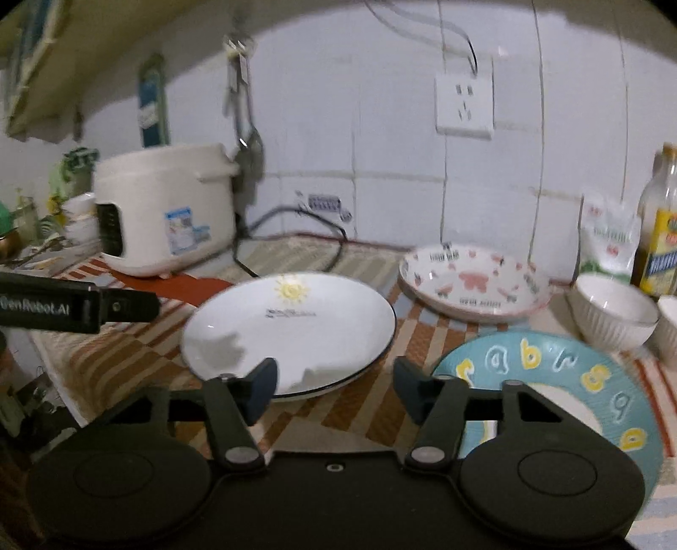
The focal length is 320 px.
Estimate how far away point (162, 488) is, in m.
0.04
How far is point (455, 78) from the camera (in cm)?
36.0
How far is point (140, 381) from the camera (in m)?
0.26
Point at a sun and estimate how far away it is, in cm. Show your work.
Location: (290, 289)
Edges: (277, 285), (307, 295)
Span in pixels = √((307 − 277)² + (295 − 285)²) = 32 px
Physical span ≈ 3.9 cm
Distance = focal length × physical span / span in pixels = 320 × 3.9 / 32 = 39.0 cm
